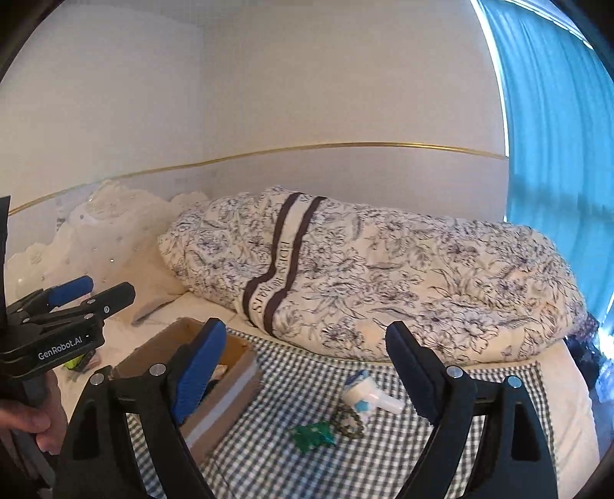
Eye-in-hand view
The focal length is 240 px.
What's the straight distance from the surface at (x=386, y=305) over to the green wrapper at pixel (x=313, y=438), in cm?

It's about 39.4 cm.

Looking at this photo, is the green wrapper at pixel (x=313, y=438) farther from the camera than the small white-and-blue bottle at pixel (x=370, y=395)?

Nope.

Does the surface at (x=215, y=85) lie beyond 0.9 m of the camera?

Yep.

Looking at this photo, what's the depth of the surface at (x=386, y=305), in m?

I'd say 0.613 m.

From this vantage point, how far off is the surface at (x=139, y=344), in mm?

It's 599 mm away.

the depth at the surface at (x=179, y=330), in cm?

The surface at (x=179, y=330) sits about 50.4 cm away.

